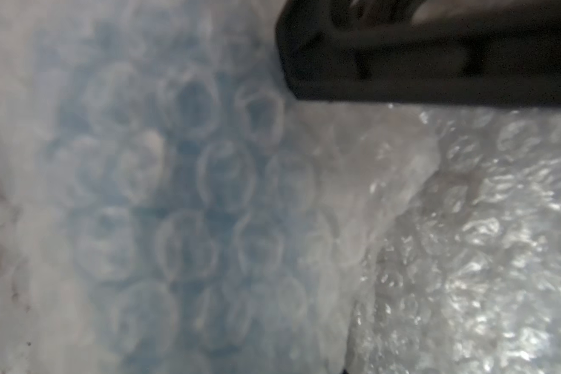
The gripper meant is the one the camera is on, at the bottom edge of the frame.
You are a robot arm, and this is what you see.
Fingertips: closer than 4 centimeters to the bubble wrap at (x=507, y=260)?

Nope.

